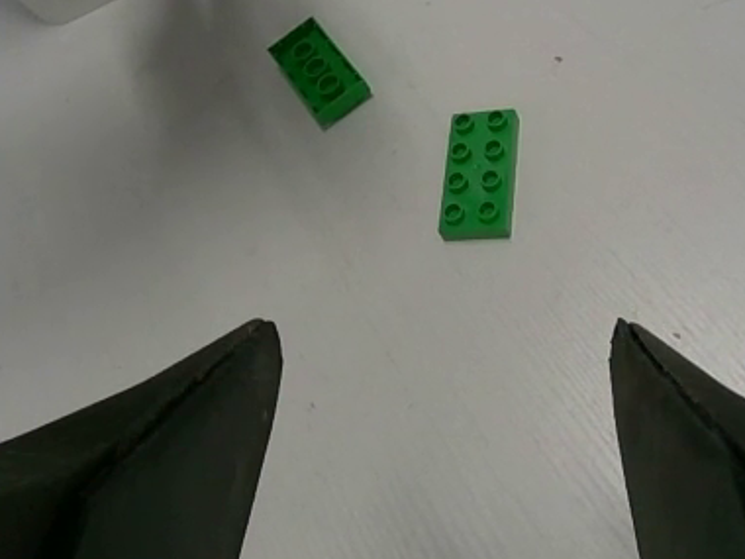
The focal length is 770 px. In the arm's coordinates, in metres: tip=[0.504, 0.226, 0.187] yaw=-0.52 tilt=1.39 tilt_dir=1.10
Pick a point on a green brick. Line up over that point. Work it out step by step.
Green brick: pixel (479, 185)
Where the gripper would land: (572, 501)
Offset right in the picture ≈ -0.033 m
Offset up in the picture ≈ 0.139 m
Picture right, in the arm's axes = (cos(yaw), sin(yaw)) = (cos(-0.52), sin(-0.52)) = (0.868, -0.497)
Picture up, in the arm's axes = (-sin(yaw), cos(yaw)) = (0.497, 0.868)
Move = offset right × picture right + offset up × picture up = -0.033 × (0.868, -0.497) + 0.139 × (0.497, 0.868) = (0.040, 0.137) m
New position = tip + move = (0.504, 0.226) + (0.040, 0.137) = (0.544, 0.363) m
Length of the move = √(0.040² + 0.137²) = 0.143 m
Lined up to begin with (within 0.02 m)? 0.143 ≥ 0.02, so no
